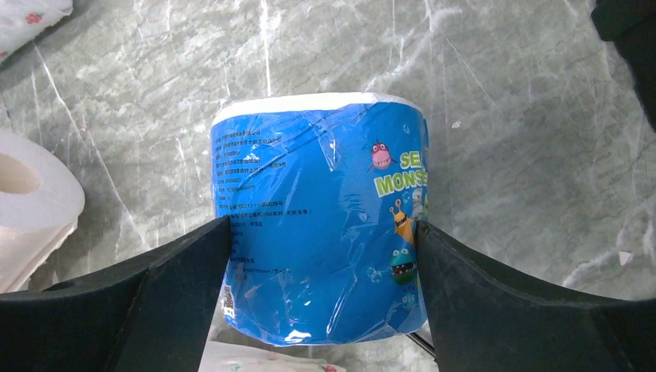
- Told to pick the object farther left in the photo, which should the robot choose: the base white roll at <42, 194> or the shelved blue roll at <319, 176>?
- the base white roll
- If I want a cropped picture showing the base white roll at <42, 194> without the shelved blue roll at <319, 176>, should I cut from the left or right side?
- right
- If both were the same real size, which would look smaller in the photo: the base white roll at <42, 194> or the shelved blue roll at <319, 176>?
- the base white roll
